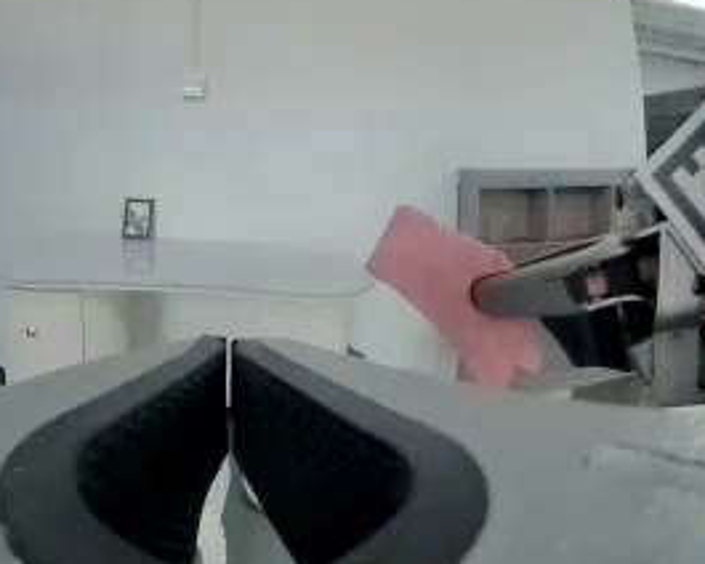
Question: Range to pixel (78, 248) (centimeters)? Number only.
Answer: 111.8

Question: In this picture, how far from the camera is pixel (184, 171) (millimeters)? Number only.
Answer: 1338

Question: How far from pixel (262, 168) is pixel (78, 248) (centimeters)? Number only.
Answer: 70.8

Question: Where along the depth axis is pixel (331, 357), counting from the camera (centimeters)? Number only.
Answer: 11.2

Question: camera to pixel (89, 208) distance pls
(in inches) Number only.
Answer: 51.2

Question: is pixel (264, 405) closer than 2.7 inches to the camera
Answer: nope

